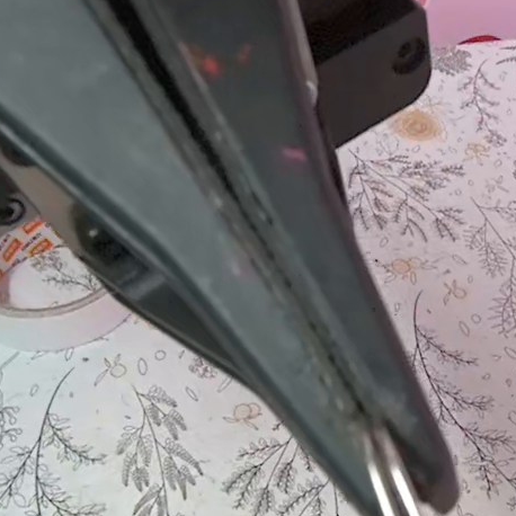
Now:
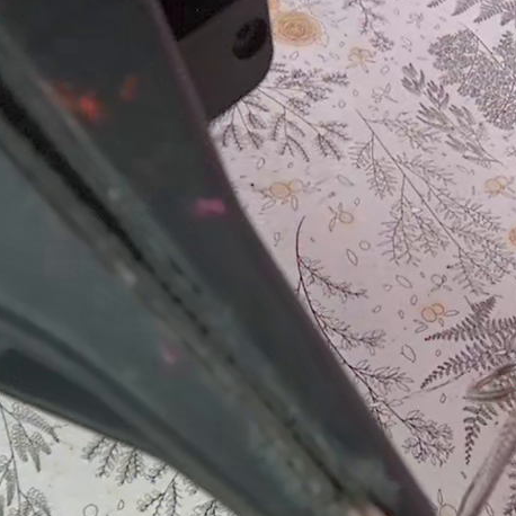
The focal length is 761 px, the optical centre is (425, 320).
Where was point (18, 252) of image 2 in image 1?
moved
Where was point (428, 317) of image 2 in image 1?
out of view
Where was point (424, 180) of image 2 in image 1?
out of view
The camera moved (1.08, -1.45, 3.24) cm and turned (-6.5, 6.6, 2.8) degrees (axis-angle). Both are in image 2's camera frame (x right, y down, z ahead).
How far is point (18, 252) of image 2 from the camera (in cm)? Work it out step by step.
Match in image 1: it moved, so can't triangulate
Depth by eye ≈ 6.3 cm
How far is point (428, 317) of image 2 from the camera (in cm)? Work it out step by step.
Match in image 1: out of view, so can't triangulate
Depth by eye ≈ 40.3 cm
